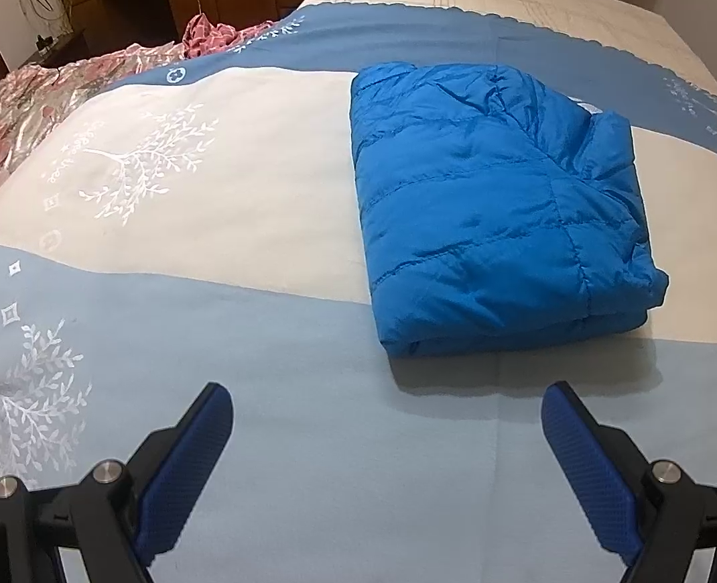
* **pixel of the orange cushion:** orange cushion not visible
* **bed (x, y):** <265, 347>
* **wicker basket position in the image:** no wicker basket in this image
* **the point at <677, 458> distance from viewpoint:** 253 mm
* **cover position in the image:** <225, 153>
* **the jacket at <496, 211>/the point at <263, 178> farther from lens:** the point at <263, 178>
